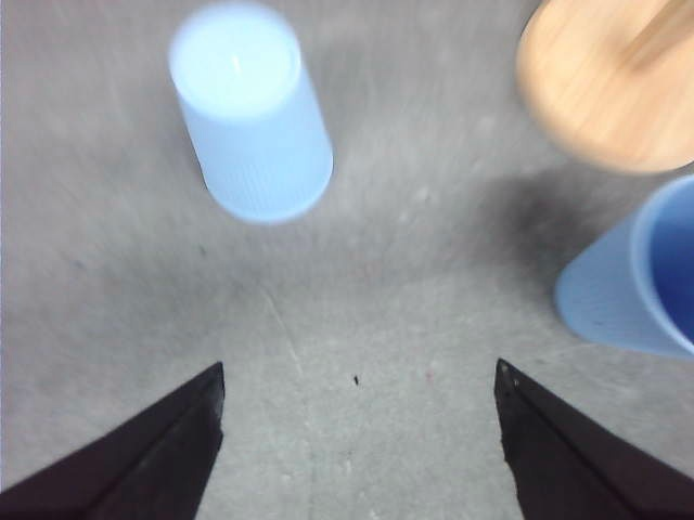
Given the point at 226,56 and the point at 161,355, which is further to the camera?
the point at 161,355

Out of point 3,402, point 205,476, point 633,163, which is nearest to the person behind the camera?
point 205,476

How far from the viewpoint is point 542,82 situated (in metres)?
0.332

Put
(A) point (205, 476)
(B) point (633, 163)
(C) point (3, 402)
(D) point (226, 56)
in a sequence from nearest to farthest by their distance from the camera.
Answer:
(A) point (205, 476) → (D) point (226, 56) → (C) point (3, 402) → (B) point (633, 163)

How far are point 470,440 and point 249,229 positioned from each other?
18.6 cm

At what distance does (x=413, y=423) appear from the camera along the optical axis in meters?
0.291

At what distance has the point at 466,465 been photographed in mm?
288

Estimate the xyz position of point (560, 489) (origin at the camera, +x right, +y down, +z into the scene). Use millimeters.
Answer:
(37, 42, 91)

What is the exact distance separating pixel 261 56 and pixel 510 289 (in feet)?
0.653

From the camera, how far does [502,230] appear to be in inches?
12.62

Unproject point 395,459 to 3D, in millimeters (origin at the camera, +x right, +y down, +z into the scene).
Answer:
(20, 116, 286)

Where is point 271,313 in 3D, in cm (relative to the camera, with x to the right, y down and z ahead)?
(-5.5, 3.3, 30.2)

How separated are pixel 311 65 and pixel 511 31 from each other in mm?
145

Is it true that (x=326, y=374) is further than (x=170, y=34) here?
No

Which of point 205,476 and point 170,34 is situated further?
point 170,34

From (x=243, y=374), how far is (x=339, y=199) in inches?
4.89

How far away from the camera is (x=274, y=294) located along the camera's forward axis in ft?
1.000

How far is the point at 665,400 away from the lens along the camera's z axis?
30.2 cm

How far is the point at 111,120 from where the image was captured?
12.78 inches

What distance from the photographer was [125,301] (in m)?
0.299

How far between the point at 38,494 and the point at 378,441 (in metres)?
0.235

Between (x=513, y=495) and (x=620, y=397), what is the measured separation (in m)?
0.089

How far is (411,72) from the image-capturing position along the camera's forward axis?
34.3 cm
